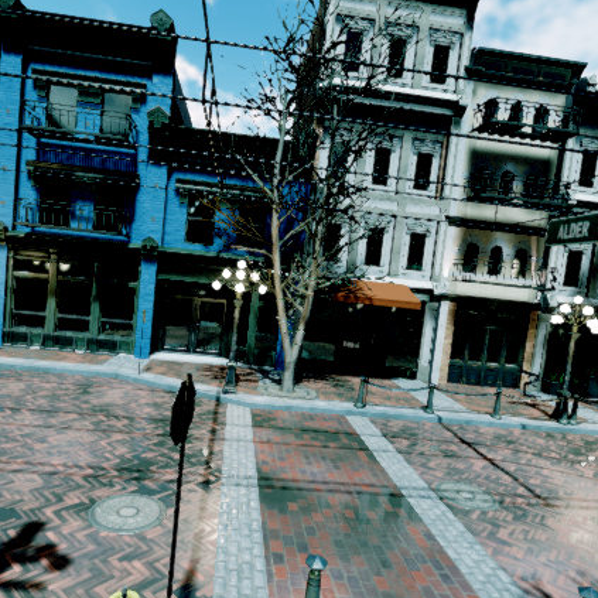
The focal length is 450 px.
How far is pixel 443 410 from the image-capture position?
13.3 metres

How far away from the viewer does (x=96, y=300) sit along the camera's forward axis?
50.6 feet

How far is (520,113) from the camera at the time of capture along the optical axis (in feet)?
58.1

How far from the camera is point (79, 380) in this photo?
1239 cm

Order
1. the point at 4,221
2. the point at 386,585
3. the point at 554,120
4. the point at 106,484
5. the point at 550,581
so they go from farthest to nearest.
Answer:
the point at 554,120
the point at 4,221
the point at 106,484
the point at 550,581
the point at 386,585

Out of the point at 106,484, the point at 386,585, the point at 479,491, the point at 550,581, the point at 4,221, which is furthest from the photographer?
the point at 4,221

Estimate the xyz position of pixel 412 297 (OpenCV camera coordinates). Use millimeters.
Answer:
(3826, -24, 15788)

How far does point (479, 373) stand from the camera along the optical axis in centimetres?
1778

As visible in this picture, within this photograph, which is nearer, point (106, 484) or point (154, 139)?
point (106, 484)

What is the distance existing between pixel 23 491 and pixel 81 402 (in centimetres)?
446

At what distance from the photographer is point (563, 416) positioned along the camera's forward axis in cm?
1341

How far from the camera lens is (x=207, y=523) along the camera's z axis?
20.2ft

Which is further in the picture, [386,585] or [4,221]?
[4,221]

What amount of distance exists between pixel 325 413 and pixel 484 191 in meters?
11.0

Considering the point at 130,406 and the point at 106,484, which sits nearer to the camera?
the point at 106,484

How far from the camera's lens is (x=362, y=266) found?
1693 cm

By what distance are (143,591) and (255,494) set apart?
8.67 ft

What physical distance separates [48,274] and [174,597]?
44.3ft

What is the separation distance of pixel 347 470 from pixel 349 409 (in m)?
3.73

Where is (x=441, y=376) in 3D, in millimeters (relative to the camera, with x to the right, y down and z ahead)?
(5334, 2962, 17384)

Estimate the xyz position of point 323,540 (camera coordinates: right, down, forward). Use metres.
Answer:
(0.31, 3.30, 6.11)

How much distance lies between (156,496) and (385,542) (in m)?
3.40

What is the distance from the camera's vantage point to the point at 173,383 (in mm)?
12691
